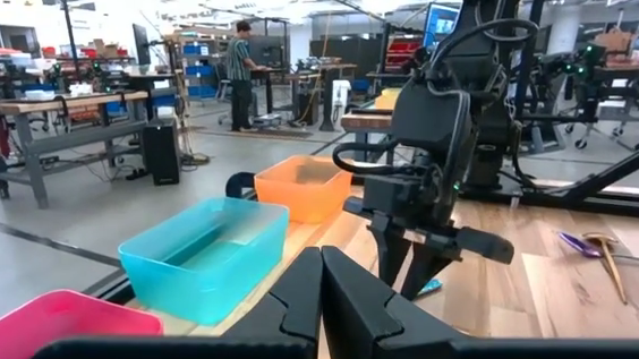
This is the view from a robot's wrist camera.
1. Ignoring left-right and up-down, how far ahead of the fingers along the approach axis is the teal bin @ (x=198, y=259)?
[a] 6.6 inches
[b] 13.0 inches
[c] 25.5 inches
[b]
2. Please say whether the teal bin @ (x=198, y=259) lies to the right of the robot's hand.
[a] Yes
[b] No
[b]
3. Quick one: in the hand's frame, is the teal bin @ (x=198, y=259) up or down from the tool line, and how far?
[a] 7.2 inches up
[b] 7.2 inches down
[b]
